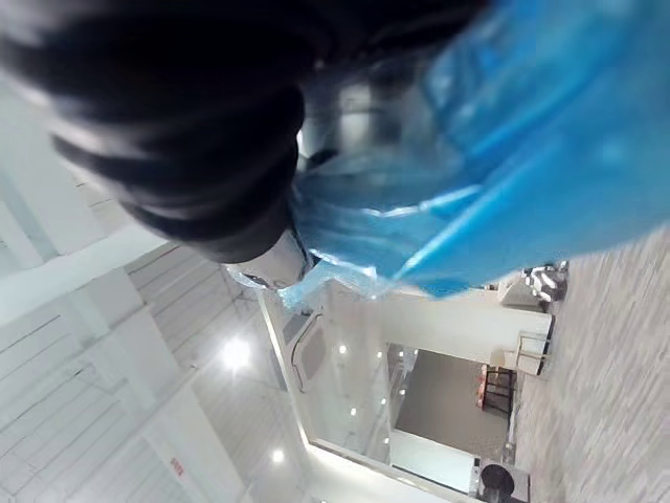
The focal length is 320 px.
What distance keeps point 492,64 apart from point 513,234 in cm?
3.7

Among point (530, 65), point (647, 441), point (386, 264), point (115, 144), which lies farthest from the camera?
point (647, 441)

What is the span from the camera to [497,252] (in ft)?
0.263

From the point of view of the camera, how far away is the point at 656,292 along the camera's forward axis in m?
1.608

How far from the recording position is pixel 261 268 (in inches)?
3.41

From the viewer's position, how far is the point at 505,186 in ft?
0.220

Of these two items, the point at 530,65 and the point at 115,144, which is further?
the point at 530,65

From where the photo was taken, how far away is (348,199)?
78 mm

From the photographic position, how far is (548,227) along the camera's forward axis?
75 mm

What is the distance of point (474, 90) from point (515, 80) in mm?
12

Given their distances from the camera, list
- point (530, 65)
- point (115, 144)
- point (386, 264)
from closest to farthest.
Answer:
point (115, 144), point (530, 65), point (386, 264)

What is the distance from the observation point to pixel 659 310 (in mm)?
1570

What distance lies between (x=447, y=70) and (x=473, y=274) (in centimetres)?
5.0

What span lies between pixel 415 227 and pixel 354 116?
0.096 feet

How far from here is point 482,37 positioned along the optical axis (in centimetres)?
6.0

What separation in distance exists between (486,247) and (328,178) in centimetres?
4.3

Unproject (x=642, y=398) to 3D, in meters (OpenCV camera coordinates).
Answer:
(1.651, 0.702, 1.614)

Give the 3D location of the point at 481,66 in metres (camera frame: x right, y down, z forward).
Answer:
(0.031, -0.039, 0.063)

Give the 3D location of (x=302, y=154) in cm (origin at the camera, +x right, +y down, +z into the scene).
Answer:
(-0.6, -2.7, 7.8)

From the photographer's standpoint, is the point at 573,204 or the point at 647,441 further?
the point at 647,441

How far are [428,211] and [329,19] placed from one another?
4.3cm

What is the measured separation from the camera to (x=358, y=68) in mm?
64
